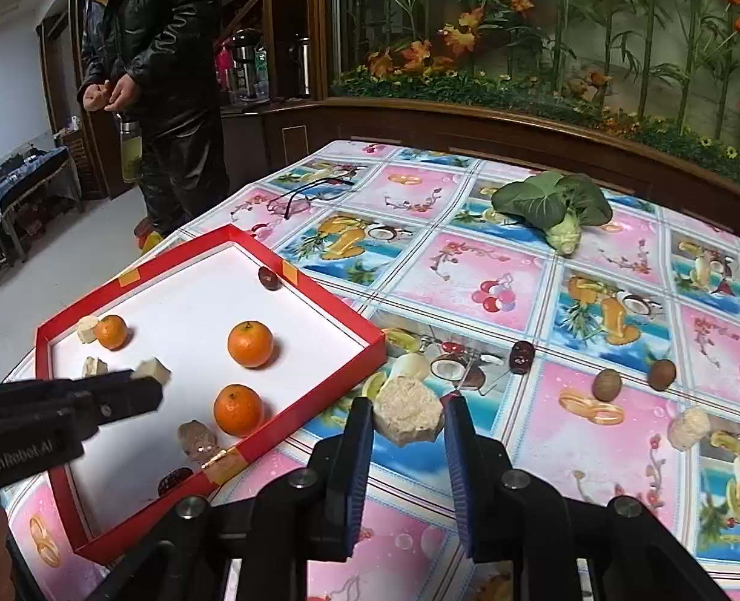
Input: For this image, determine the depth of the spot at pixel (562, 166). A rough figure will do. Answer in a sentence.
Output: The distance from the camera to the spot at pixel (562, 166) comes out to 1040 mm.
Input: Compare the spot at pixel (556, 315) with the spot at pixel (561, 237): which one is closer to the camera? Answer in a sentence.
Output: Of the spot at pixel (561, 237) and the spot at pixel (556, 315), the one nearer the lens is the spot at pixel (556, 315).
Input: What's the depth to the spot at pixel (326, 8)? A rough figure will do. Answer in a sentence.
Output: The spot at pixel (326, 8) lies at roughly 1117 mm from the camera.
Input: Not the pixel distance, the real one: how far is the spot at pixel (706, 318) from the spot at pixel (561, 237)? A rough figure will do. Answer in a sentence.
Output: The real-world distance between the spot at pixel (706, 318) and the spot at pixel (561, 237) is approximately 193 mm.
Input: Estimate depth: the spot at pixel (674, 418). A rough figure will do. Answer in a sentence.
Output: The range from the camera to the spot at pixel (674, 418) is 200 mm.
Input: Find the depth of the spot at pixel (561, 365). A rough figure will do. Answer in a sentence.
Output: Along the camera's viewing axis, the spot at pixel (561, 365) is 253 mm out.
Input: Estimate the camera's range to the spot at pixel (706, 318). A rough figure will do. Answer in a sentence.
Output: Looking through the camera, the spot at pixel (706, 318) is about 277 mm away.
